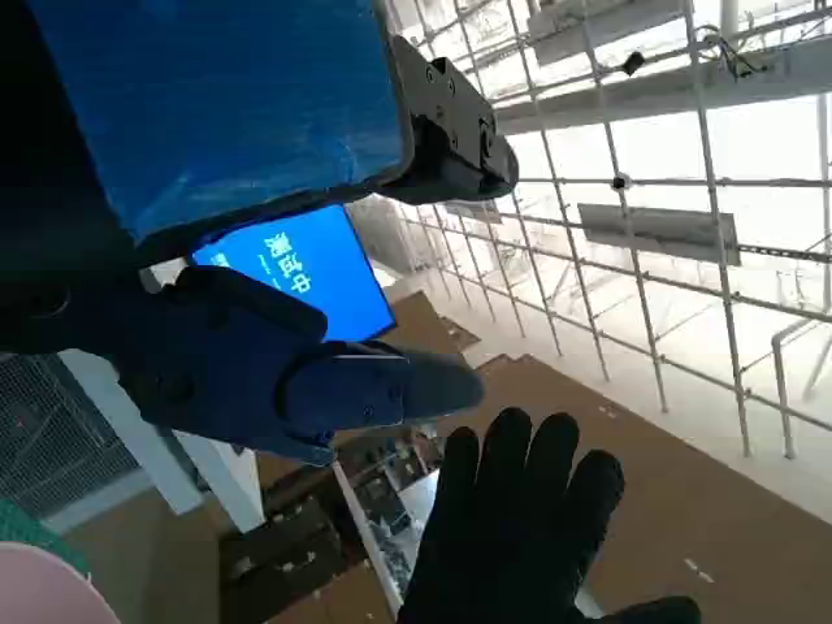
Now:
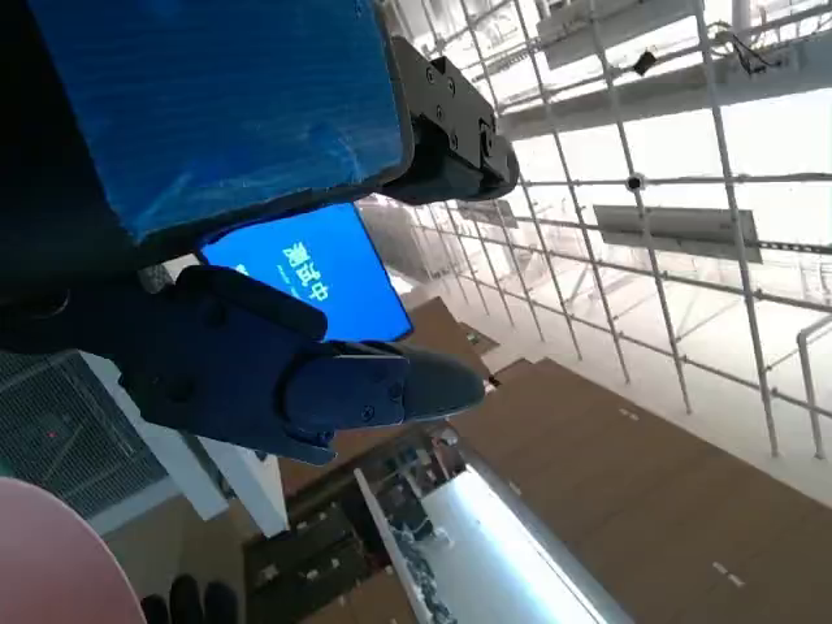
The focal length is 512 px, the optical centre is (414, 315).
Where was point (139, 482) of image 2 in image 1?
[111, 474]
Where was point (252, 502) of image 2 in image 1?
[228, 497]
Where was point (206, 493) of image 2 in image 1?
[180, 487]
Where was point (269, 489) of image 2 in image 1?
[246, 483]
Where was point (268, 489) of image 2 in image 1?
[244, 483]
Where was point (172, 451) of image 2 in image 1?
[145, 444]
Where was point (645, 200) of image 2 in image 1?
[629, 201]
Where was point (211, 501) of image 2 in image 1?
[185, 495]
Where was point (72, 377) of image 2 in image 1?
[43, 369]
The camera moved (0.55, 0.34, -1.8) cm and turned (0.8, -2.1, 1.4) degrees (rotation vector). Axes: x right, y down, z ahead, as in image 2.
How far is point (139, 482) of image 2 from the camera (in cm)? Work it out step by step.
In image 1: (111, 474)
Lens distortion: small
Without the rotation = (111, 474) rotated by (-0.8, 2.1, -1.4) degrees = (138, 486)
Parallax in y = 486 − 482 = 4 px, too small to triangulate
Estimated depth ≈ 127.7 cm
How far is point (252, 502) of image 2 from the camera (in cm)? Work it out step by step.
In image 1: (228, 497)
Lens distortion: small
Without the rotation = (228, 497) rotated by (-0.8, 2.1, -1.4) degrees = (253, 507)
Parallax in y = 507 − 502 = 5 px, too small to triangulate
Estimated depth ≈ 105.7 cm
